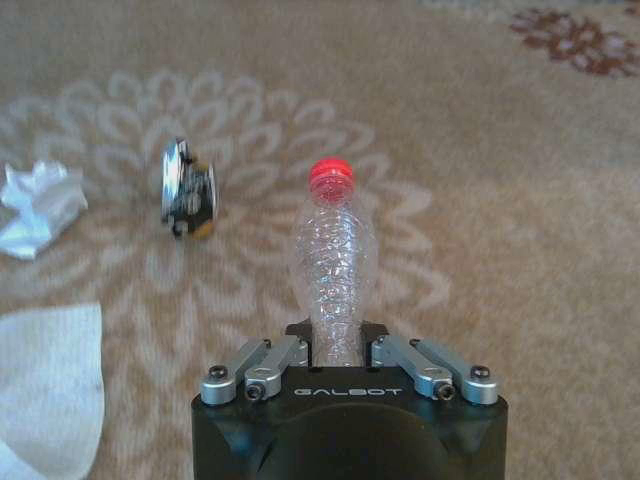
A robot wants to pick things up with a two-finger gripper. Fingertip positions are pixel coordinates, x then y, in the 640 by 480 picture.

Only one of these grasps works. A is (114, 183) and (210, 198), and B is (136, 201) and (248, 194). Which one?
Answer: B

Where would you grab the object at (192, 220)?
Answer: [[152, 199], [234, 198]]

